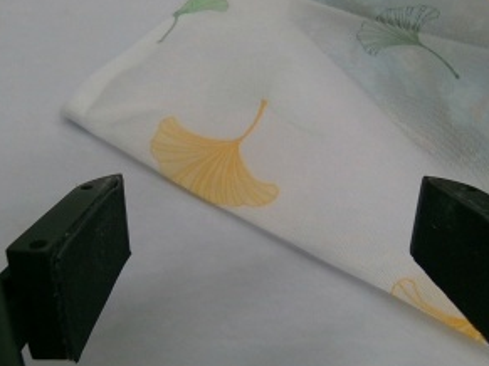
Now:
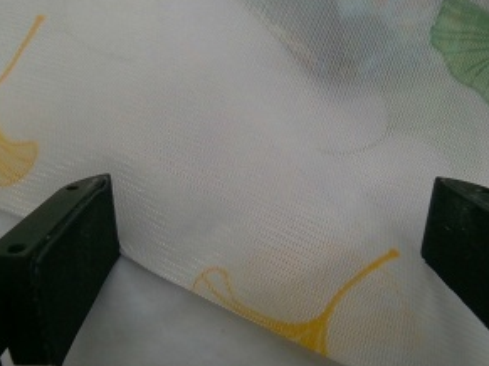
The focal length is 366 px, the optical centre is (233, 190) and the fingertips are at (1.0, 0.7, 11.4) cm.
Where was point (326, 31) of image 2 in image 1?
[443, 132]
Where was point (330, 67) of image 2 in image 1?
[451, 156]
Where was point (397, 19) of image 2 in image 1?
out of view
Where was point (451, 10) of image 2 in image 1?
out of view
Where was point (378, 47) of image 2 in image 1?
[482, 148]
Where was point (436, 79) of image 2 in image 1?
out of view
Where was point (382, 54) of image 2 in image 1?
[486, 152]
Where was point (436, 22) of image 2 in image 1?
out of view
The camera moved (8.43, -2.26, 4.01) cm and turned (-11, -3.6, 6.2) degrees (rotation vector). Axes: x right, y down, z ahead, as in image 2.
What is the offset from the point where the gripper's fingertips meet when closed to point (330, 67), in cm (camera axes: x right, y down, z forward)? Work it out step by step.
Same point in image 1: (451, 156)
Lens distortion: small
With the camera's turn undone = (451, 156) rotated by (11, 3.6, -6.2) degrees = (485, 53)
Shift in x = 485 - 330 = 155 px
Pixels from centre = 485 - 233 = 252 px
Depth = (focal length × move right - pixels from centre × move ahead) / shift = (366 × 8.43 - 252 × 4.01) / 155 = (3085.38 - 1010.52) / 155 = 2074.86 / 155 = 13.4 cm
Right of the camera = (x - centre x) × depth / focal length = (330 - 233) × 13.4 / 366 = 3.6 cm
Down from the camera = (y - centre y) × depth / focal length = (67 - 190) × 13.4 / 366 = -4.5 cm
Offset = (right, down, depth) - fingertips = (3.6, -4.5, 13.4) - (1.0, 0.7, 11.4) = (2.6, -5.2, 2.0) cm
Would closing now pinch that exact spot? no
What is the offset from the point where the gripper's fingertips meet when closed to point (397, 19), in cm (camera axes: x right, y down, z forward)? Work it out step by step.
Same point in image 1: out of view, so can't triangulate
Depth ≈ 12.2 cm
Right of the camera = (x - centre x) × depth / focal length = (397 - 233) × 12.2 / 366 = 5.5 cm
Down from the camera = (y - centre y) × depth / focal length = (19 - 190) × 12.2 / 366 = -5.7 cm
Offset = (right, down, depth) - fingertips = (5.5, -5.7, 12.2) - (1.0, 0.7, 11.4) = (4.5, -6.4, 0.8) cm
Would closing now pinch that exact spot? no
